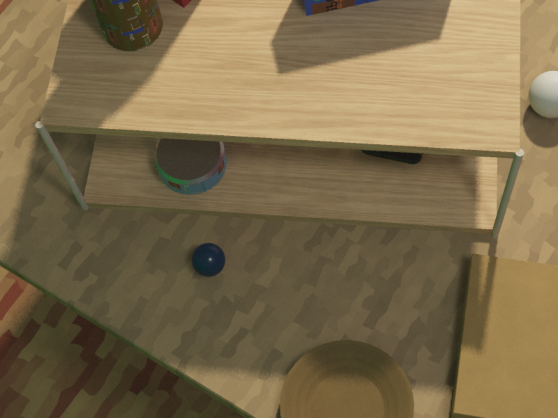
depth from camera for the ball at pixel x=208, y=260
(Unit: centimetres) 116.4
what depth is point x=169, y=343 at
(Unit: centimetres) 116.4
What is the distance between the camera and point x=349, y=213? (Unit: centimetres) 120.4
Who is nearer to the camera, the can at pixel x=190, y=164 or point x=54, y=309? can at pixel x=190, y=164
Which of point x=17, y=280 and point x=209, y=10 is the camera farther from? point x=17, y=280
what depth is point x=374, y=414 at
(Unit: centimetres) 110.9
